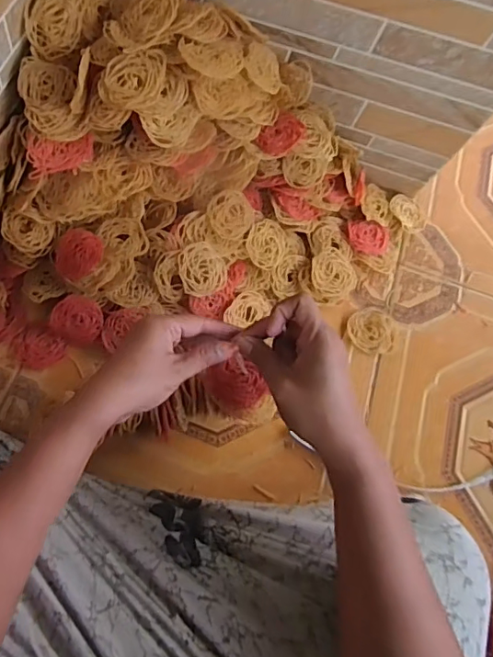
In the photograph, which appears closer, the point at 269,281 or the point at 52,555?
the point at 52,555

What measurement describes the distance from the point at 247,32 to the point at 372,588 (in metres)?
0.514

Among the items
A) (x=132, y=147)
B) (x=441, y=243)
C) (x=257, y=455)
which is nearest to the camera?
(x=132, y=147)

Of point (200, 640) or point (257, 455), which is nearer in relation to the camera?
point (200, 640)

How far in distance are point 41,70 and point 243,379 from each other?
0.370 meters

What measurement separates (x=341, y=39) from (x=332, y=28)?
0.017m

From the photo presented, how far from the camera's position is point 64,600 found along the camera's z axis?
0.417m

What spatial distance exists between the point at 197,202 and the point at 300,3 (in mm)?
241

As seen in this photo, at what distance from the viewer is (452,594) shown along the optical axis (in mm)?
485

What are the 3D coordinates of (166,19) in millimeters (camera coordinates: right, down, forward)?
(-76, -295, 449)

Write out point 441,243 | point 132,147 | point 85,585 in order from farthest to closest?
point 441,243 → point 132,147 → point 85,585

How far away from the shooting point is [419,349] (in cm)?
69.4

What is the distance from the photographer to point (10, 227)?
0.551m

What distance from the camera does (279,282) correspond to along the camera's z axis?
66.5 cm

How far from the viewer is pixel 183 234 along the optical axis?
0.593 metres

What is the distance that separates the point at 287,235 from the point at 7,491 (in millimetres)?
457

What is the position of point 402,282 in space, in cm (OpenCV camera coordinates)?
(19.5, -6.8, 72.2)

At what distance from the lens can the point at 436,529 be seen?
0.511 metres

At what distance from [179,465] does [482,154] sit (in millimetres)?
645

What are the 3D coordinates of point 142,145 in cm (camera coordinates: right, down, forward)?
(-11.2, -19.6, 51.6)

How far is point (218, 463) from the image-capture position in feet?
1.935

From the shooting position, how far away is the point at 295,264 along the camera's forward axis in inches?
26.37

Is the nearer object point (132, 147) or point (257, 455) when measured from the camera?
point (132, 147)
